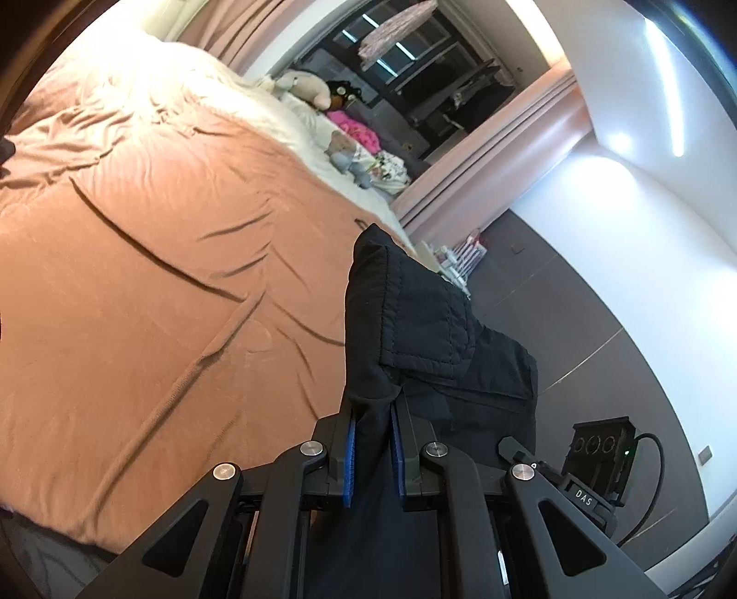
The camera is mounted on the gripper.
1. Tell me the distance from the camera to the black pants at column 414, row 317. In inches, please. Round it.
5 inches
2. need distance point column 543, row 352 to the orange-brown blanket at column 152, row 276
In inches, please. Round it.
66 inches
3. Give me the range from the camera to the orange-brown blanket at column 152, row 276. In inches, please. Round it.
9 inches
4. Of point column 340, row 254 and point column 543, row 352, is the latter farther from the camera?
Yes
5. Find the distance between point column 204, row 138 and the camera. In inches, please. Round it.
18 inches
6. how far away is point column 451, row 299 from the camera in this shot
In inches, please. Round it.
6 inches
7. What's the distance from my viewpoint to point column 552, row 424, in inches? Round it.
47 inches
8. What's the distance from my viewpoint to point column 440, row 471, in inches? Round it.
3 inches
